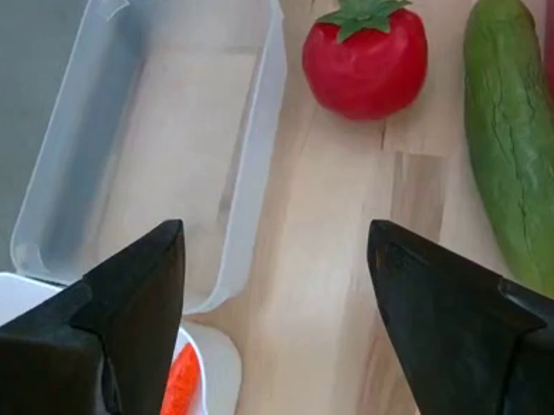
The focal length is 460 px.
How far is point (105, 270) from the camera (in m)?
0.079
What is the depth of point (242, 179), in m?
0.254
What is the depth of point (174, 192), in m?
0.310
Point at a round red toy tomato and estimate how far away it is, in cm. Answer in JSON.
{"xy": [364, 47], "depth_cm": 23.1}
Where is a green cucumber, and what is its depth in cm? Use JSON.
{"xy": [522, 164], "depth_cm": 21.4}
